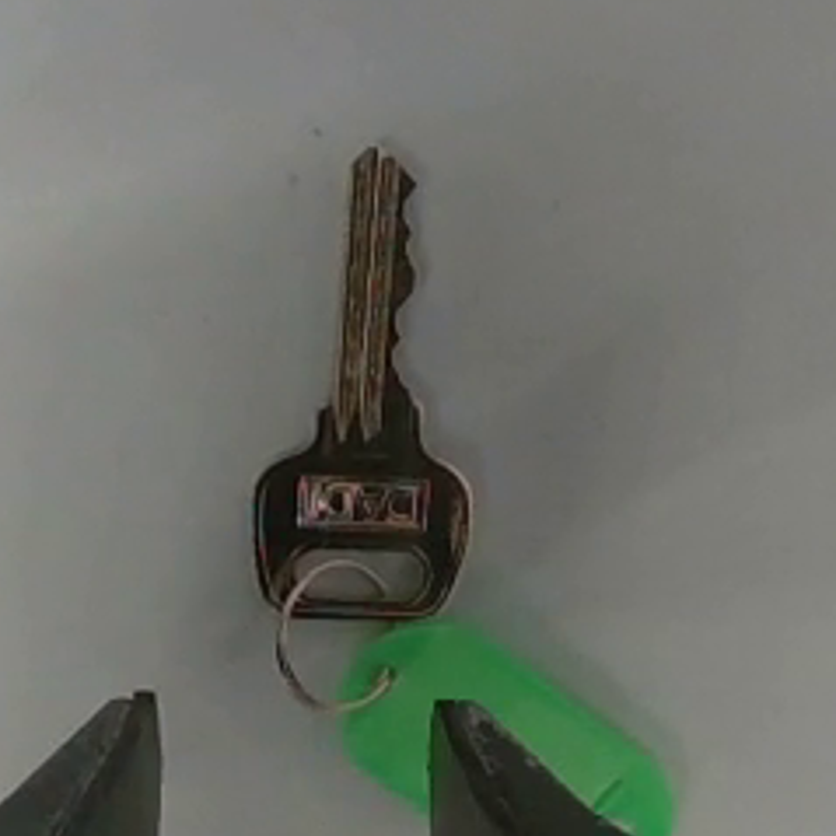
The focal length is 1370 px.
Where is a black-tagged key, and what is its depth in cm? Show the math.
Pixel: (369, 498)
Endpoints: (363, 155), (363, 617)
Size in pixels = 617 - 155 = 462 px
True size ≈ 5.1 cm
Distance = focal length * true size / size in pixels = 1370 * 5.1 / 462 = 15.1 cm
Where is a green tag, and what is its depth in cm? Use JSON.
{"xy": [438, 662], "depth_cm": 16.1}
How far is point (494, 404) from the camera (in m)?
0.155
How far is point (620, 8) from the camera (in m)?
0.144
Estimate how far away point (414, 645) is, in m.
0.160
